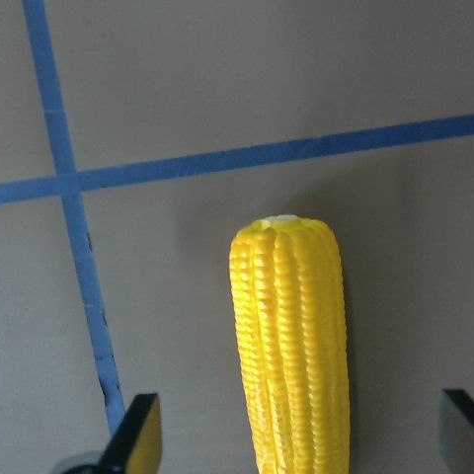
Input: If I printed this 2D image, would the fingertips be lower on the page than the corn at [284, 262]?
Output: yes
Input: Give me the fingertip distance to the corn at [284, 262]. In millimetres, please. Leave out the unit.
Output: 56
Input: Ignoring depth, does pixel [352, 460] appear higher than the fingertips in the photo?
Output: no
